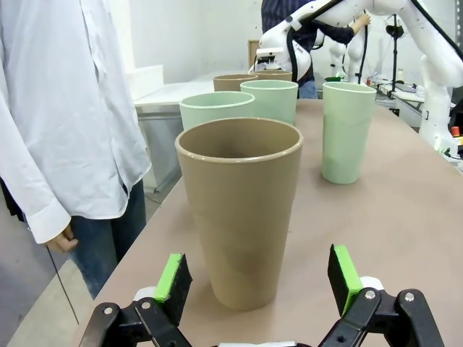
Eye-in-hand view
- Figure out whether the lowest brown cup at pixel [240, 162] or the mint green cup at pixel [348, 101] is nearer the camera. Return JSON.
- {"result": "lowest brown cup"}
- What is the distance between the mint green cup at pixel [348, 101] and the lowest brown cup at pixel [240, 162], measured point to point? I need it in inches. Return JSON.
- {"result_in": 11.0}
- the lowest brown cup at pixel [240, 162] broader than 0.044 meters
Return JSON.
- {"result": true}
